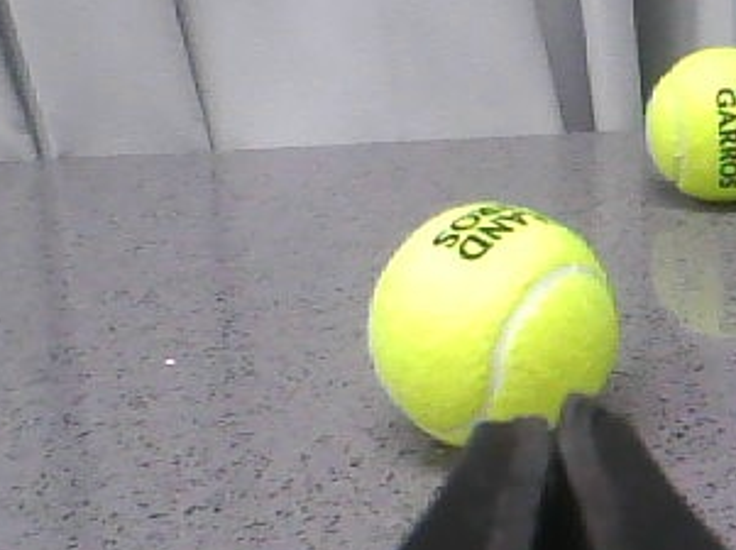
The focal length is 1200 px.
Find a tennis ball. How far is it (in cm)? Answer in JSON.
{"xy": [490, 309], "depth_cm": 30.1}
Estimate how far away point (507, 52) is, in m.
0.644
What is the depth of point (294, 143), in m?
0.671
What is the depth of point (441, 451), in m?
0.335
